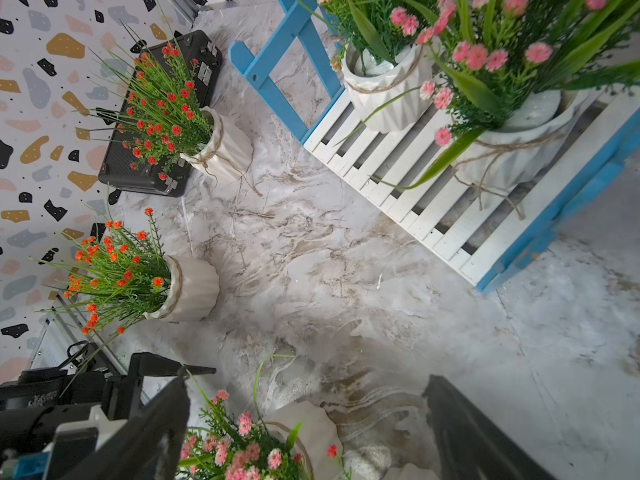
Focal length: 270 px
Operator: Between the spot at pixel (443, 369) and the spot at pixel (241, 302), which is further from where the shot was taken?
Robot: Comparing the spot at pixel (443, 369) and the spot at pixel (241, 302), the more distant object is the spot at pixel (241, 302).
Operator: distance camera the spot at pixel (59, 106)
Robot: The picture puts the spot at pixel (59, 106) at a depth of 0.535 m.
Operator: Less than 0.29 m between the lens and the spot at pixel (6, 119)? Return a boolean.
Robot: False
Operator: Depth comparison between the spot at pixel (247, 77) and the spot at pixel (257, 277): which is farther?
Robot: Checking the spot at pixel (247, 77) against the spot at pixel (257, 277), the farther from the camera turns out to be the spot at pixel (257, 277).
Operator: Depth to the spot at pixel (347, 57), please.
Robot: Along the camera's viewing axis, the spot at pixel (347, 57) is 0.266 m out.
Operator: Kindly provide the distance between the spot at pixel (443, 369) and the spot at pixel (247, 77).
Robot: The spot at pixel (247, 77) lies at a distance from the spot at pixel (443, 369) of about 0.332 m.
